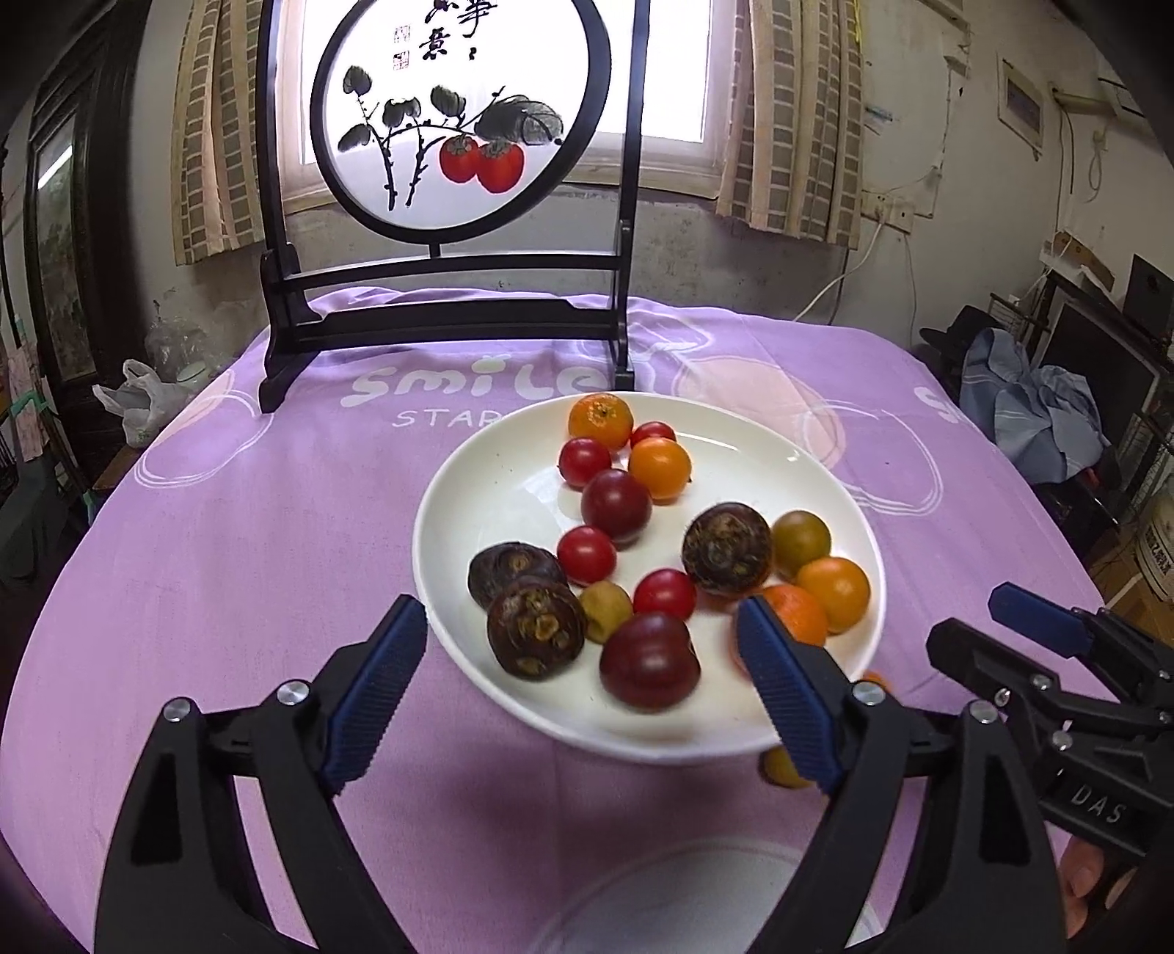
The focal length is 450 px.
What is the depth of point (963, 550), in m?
0.250
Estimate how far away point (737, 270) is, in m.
0.953
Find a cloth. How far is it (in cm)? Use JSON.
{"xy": [254, 544], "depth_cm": 23.3}
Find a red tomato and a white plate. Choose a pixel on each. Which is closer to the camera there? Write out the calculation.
Red tomato: pixel (585, 551), depth: about 21.6 cm
White plate: pixel (499, 488), depth: about 27.7 cm
Comparison: 21.6 < 27.7
Answer: red tomato
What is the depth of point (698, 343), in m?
0.457
